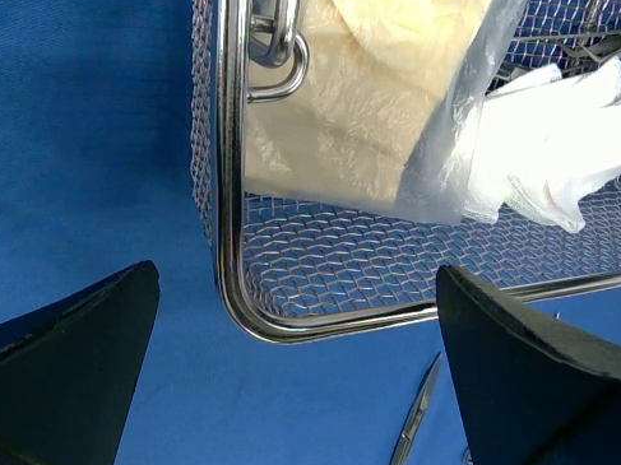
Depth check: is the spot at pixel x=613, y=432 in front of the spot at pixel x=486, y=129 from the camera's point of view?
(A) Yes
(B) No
(A)
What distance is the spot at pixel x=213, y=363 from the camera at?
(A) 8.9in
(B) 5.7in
(A)
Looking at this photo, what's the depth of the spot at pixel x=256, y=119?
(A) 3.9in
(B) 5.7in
(B)
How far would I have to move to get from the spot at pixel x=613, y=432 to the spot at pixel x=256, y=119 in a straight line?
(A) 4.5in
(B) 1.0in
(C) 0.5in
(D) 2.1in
(A)
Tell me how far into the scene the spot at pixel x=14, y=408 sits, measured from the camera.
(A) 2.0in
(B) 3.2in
(B)
